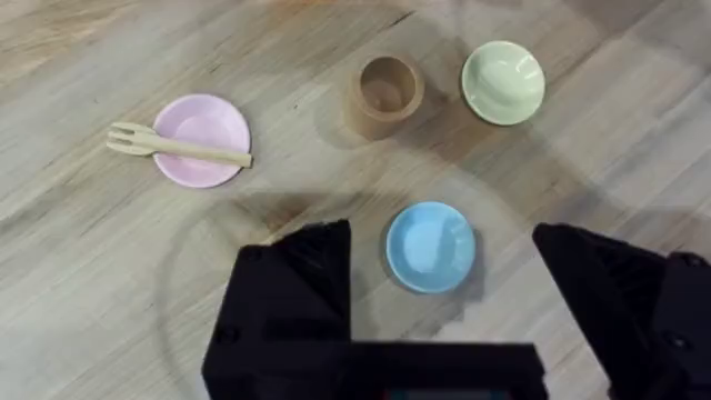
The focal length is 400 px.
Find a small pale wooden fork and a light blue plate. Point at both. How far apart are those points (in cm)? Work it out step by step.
Small pale wooden fork: at (134, 139), depth ≈ 32.1 cm
Light blue plate: at (430, 243), depth ≈ 35.8 cm
Gap in the image plane ≈ 25.7 cm
Depth gap = 35.8 - 32.1 = 3.7 cm
Distance = √(gap in the image plane² + depth gap²) = √(25.7² + 3.7²) = 26.0 cm
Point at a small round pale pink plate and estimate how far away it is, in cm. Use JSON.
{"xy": [198, 120], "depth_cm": 34.2}
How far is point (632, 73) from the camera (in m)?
0.402
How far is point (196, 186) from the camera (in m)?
0.331
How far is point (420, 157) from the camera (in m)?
0.368
